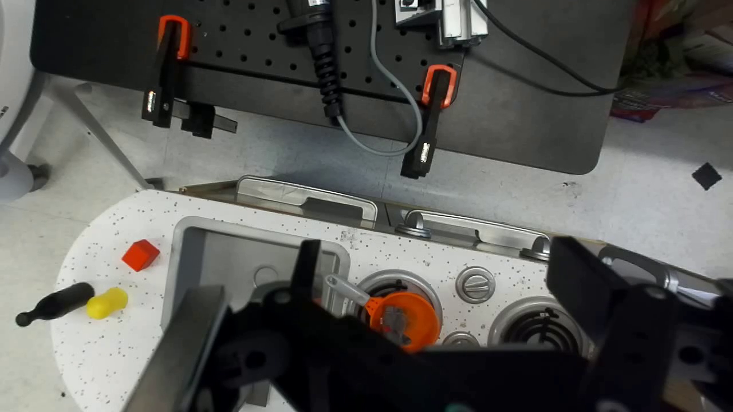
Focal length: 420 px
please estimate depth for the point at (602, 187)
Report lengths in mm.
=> ~1126 mm
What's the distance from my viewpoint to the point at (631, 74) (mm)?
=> ~845 mm
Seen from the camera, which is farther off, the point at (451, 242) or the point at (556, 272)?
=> the point at (451, 242)
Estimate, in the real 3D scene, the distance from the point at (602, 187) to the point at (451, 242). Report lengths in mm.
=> ~739 mm
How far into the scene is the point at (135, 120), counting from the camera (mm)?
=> ~1126 mm
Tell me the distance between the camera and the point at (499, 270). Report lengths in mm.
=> ~584 mm
